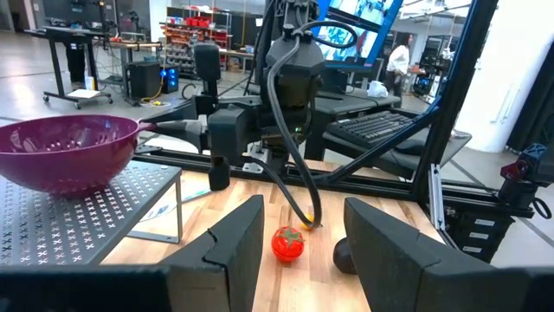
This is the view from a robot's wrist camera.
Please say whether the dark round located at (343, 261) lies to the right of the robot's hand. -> Yes.
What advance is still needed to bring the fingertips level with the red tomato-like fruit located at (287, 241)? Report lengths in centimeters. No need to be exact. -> 27 centimeters.
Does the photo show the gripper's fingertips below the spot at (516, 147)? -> Yes.
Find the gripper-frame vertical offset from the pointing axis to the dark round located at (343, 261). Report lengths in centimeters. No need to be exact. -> 24 centimeters down.
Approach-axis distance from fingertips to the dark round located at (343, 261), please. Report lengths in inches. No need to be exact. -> 10 inches.
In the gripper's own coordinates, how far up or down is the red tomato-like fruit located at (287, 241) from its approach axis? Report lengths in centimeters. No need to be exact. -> 22 centimeters down.
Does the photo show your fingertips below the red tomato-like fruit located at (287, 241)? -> No.
